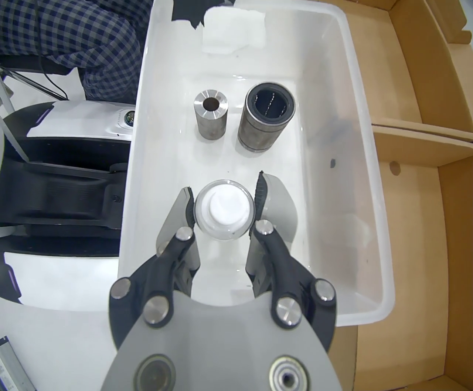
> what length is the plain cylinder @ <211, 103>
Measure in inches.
Roughly 2.4 in at its longest.
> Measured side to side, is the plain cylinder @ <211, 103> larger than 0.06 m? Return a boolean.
false
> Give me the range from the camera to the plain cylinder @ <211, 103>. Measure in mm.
It's about 200 mm away.
